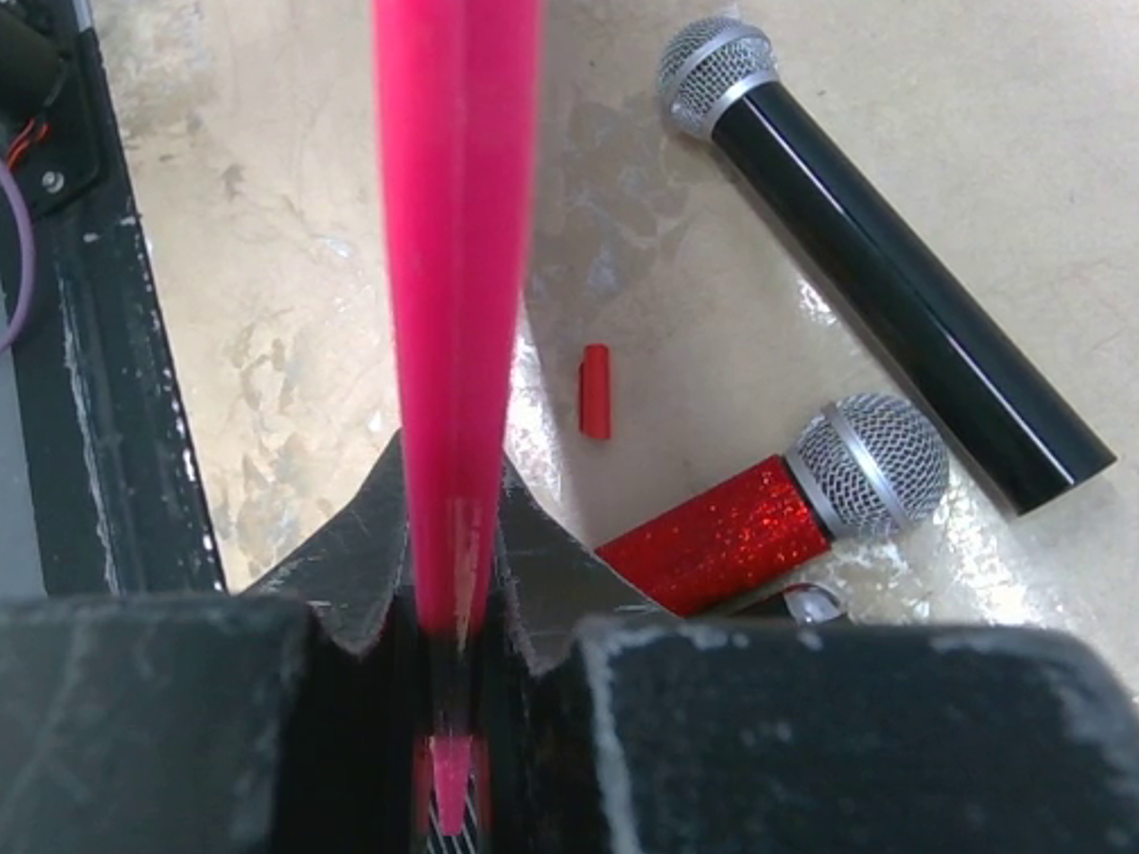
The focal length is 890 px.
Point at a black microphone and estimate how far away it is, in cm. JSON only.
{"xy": [1027, 441], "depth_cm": 29.2}
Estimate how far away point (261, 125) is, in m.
0.521
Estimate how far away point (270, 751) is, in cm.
3.9
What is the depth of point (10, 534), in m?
0.514
